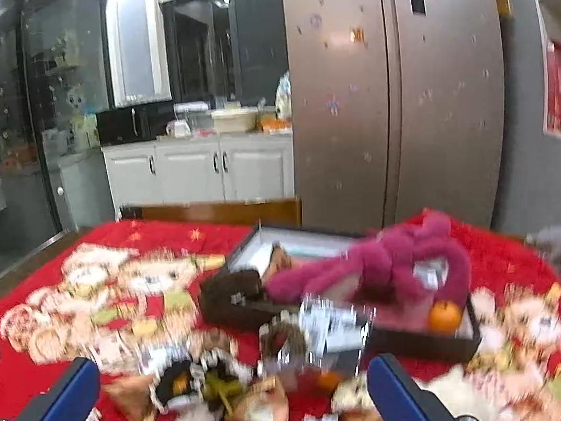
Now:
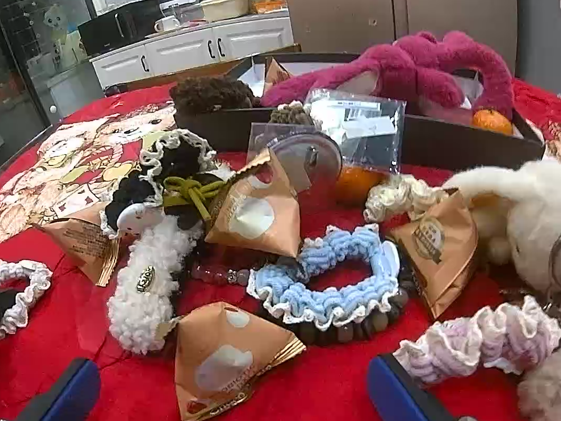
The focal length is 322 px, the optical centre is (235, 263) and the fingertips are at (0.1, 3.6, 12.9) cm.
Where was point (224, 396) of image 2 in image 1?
out of view
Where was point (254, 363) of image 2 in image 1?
out of view
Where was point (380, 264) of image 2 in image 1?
out of view
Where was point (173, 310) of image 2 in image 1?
out of view
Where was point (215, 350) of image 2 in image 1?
out of view
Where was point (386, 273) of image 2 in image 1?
out of view
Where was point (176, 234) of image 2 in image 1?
[207, 415]
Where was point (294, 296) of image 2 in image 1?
out of view
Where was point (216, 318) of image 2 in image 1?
out of view
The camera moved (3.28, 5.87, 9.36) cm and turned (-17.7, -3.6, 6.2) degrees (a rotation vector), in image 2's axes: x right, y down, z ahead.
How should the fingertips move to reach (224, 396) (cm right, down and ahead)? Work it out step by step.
In image 1: out of view, so can't triangulate
Depth ≈ 11.6 cm
Right of the camera ≈ -0.4 cm
Down from the camera ≈ 5.1 cm
From the fingertips = (right, down, depth) − fingertips = (-0.4, 5.1, 11.6) − (0.1, 3.6, 12.9) = (-0.5, 1.5, -1.3) cm
Would closing now pinch that exact spot? maybe
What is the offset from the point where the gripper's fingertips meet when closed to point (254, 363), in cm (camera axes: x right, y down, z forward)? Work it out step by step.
In image 1: out of view, so can't triangulate
Depth ≈ 11.6 cm
Right of the camera = (x − centre x) × depth / focal length = (254 − 235) × 11.6 / 322 = 0.7 cm
Down from the camera = (y − centre y) × depth / focal length = (363 − 263) × 11.6 / 322 = 3.6 cm
From the fingertips = (right, down, depth) − fingertips = (0.7, 3.6, 11.6) − (0.1, 3.6, 12.9) = (0.6, 0.0, -1.3) cm
Would closing now pinch that exact spot? yes
